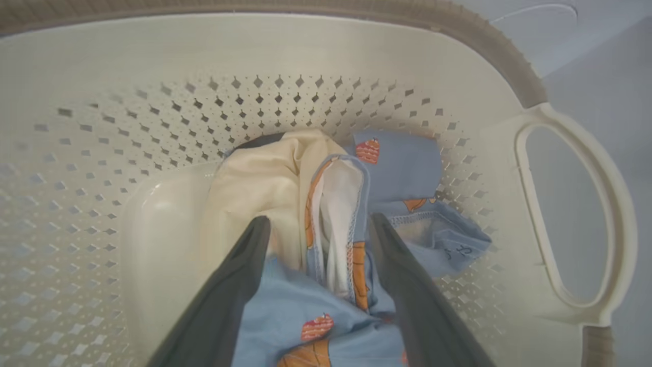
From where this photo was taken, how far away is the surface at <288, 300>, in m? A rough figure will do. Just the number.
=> 0.13
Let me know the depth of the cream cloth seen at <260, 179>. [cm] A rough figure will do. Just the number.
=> 16
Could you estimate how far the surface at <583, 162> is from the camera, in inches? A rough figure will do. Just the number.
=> 5
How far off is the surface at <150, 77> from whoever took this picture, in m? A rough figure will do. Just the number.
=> 0.13
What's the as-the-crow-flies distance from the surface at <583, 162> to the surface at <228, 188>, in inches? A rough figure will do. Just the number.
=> 8
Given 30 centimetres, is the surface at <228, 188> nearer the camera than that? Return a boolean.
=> true
